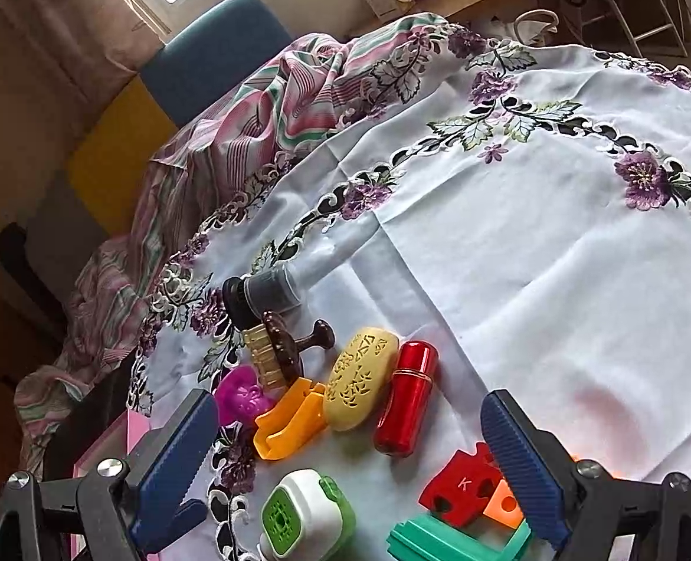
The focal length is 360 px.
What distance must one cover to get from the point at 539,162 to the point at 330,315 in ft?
0.75

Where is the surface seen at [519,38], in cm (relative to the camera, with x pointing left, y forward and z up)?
(-40.4, 63.7, 56.9)

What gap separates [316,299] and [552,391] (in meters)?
0.22

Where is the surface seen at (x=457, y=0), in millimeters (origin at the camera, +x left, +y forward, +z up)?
(-281, 689, 715)

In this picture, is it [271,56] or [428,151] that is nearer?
[428,151]

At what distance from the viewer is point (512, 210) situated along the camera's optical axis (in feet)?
0.87

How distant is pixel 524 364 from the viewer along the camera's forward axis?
191mm

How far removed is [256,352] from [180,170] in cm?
56.2

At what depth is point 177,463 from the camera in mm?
78

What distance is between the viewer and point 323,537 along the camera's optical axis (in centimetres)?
15.6

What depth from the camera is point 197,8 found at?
2.932 feet

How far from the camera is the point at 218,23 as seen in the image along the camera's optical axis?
73.0 cm

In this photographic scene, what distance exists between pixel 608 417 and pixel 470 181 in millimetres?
233

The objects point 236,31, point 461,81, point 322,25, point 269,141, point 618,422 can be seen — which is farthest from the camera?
point 322,25

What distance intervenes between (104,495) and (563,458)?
107 mm

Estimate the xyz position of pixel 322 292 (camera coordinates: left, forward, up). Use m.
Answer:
(0.021, 0.335, -0.011)

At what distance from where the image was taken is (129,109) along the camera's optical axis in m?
0.79

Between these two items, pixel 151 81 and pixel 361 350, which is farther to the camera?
pixel 151 81

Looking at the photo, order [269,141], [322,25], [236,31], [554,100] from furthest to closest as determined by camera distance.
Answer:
[322,25], [236,31], [269,141], [554,100]

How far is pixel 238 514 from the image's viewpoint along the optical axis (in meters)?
0.23

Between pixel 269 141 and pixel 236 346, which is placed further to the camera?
pixel 269 141

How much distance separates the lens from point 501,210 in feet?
0.89

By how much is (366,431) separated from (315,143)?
38.8 cm
